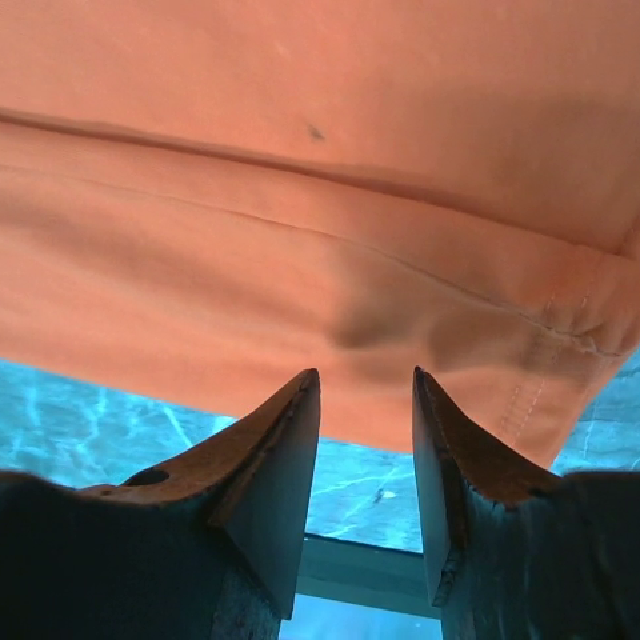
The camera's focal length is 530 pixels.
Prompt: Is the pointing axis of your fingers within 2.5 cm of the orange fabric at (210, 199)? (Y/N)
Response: N

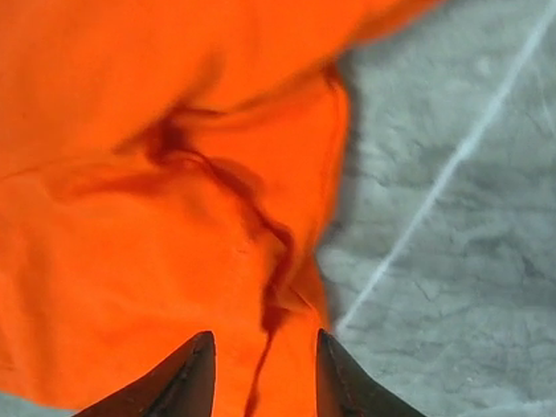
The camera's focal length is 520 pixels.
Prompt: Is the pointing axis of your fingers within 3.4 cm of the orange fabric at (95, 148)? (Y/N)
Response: N

